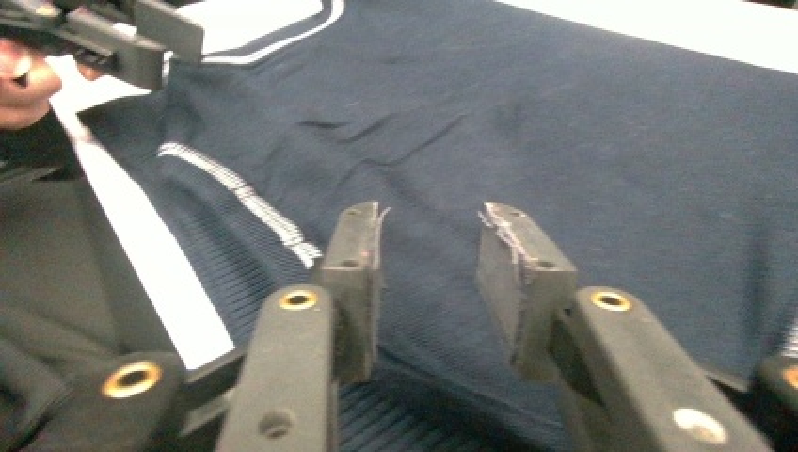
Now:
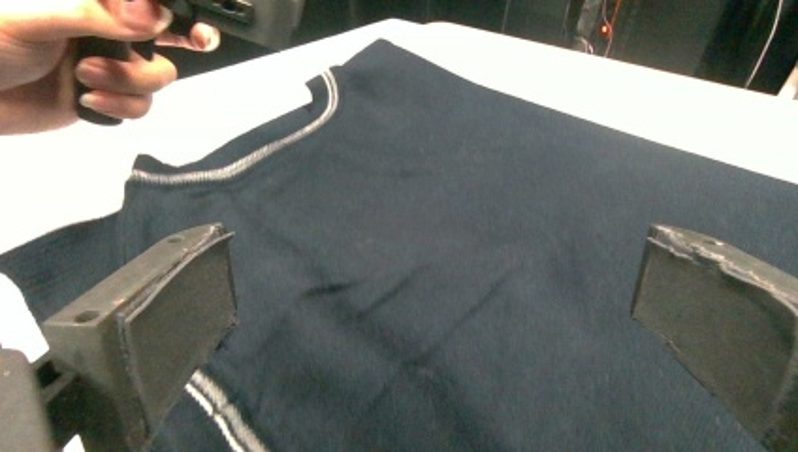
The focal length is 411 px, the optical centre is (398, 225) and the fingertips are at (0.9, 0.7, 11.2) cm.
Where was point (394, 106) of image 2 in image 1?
[390, 12]
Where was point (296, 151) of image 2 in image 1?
[304, 45]
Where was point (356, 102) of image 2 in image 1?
[358, 10]
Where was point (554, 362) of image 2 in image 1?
[482, 169]
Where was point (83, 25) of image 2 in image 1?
out of view
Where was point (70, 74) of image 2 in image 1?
out of view
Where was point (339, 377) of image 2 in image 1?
[321, 170]
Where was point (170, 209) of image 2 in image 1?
[202, 80]
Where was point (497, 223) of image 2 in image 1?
[461, 91]
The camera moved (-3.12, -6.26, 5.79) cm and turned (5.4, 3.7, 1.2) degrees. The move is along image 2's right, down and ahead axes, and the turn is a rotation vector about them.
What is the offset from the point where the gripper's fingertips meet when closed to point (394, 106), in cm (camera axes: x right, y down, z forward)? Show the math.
Same point in image 1: (390, 12)
Lens distortion: small
With the camera's turn undone = (390, 12) rotated by (-5.4, -3.7, -1.2) degrees = (360, 59)
Shift in y = 59 - 106 = -47 px
Pixels from centre = 59 - 225 = -166 px
Depth = (focal length * move down - pixels from centre * move ahead) / shift = (411 * (-6.26) - (-166) * 5.79) / (-47) = (-2572.86 - (-961.14)) / (-47) = -1611.72 / (-47) = 34.3 cm
Right of the camera = (x - centre x) * depth / focal length = (394 - 398) * 34.3 / 411 = -0.3 cm
Down from the camera = (y - centre y) * depth / focal length = (106 - 225) * 34.3 / 411 = -9.9 cm
Offset = (right, down, depth) - fingertips = (-0.3, -9.9, 34.3) - (0.9, 0.7, 11.2) = (-1.2, -10.6, 23.1) cm
Between the fingers? no
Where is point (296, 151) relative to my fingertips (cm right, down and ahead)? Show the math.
Same point in image 1: (304, 45)
Lens distortion: small
With the camera's turn undone = (304, 45) rotated by (-5.4, -3.7, -1.2) degrees = (276, 89)
Shift in y = 89 - 151 = -62 px
Pixels from centre = 89 - 225 = -136 px
Depth = (focal length * move down - pixels from centre * move ahead) / shift = (411 * (-6.26) - (-136) * 5.79) / (-62) = (-2572.86 - (-787.44)) / (-62) = -1785.42 / (-62) = 28.8 cm
Right of the camera = (x - centre x) * depth / focal length = (296 - 398) * 28.8 / 411 = -7.1 cm
Down from the camera = (y - centre y) * depth / focal length = (151 - 225) * 28.8 / 411 = -5.2 cm
Offset = (right, down, depth) - fingertips = (-7.1, -5.2, 28.8) - (0.9, 0.7, 11.2) = (-8.0, -5.9, 17.6) cm
Between the fingers? no
